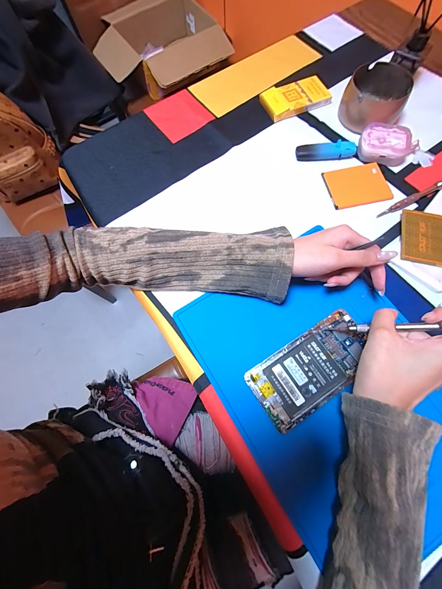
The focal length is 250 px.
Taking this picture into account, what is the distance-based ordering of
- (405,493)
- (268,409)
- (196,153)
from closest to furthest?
(405,493)
(268,409)
(196,153)

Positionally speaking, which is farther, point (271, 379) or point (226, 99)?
point (226, 99)

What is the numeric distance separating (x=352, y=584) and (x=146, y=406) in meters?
0.323

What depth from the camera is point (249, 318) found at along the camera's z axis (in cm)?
30.1

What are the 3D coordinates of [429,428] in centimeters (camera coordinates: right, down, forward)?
(18.5, 12.0, 22.0)

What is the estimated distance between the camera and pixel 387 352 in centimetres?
21.7

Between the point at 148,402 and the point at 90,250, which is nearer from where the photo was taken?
the point at 90,250

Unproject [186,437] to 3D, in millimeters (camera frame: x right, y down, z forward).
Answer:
(-57, 239, 412)

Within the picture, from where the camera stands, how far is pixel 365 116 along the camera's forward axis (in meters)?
0.367

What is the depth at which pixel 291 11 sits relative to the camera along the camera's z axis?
1.010 m

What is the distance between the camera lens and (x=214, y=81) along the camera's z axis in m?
0.436

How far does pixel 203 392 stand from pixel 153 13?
4.003ft

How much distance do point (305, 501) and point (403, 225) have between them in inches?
13.35

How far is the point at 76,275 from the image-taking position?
28.2 centimetres

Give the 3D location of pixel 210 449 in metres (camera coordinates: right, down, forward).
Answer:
(-0.018, 0.260, 0.416)

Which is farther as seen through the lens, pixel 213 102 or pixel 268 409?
pixel 213 102

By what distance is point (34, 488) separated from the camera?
23.2cm

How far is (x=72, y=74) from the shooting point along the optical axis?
75.2cm

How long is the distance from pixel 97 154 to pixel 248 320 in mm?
360

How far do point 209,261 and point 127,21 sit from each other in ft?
3.530

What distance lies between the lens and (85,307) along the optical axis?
1.120 meters

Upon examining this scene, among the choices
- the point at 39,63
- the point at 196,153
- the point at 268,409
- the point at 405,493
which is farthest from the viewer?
the point at 39,63

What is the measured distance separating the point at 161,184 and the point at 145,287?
0.165 m
